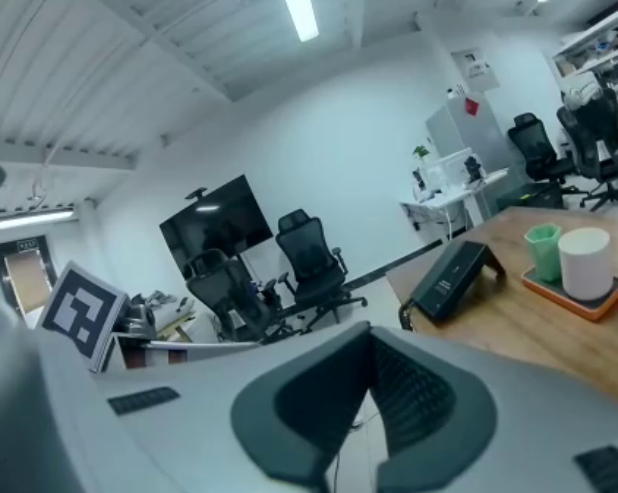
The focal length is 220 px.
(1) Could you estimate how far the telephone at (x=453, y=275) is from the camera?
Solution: 374 millimetres.
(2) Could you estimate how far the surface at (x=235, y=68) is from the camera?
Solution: 1907 millimetres.
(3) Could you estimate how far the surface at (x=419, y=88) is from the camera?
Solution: 1785 millimetres.
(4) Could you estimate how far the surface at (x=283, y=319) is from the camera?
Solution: 2230 millimetres.
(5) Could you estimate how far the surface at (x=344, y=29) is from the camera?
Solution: 1674 millimetres.
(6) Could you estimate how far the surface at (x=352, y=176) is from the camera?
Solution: 2184 millimetres.
